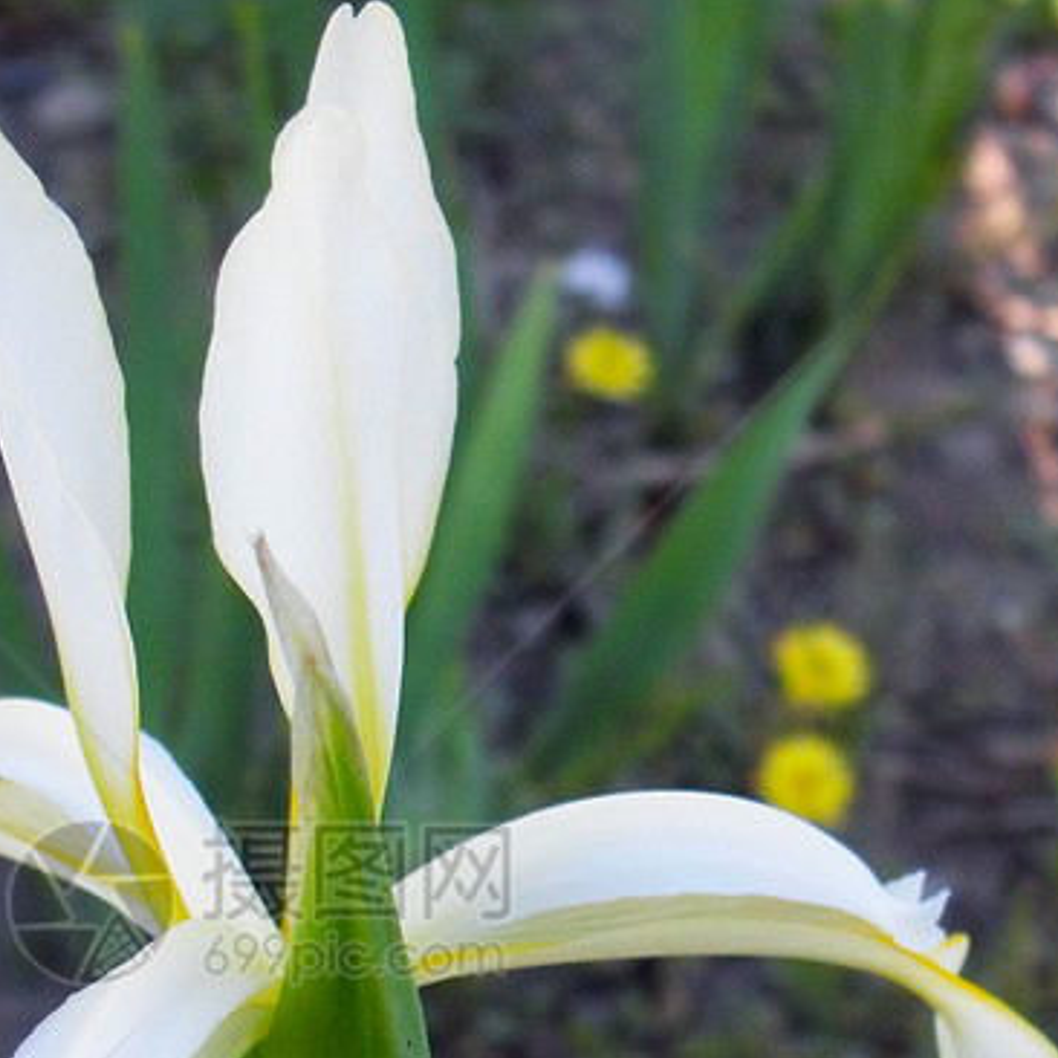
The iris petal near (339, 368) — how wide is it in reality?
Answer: 1.8 cm
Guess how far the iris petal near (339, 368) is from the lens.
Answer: 21.6 cm
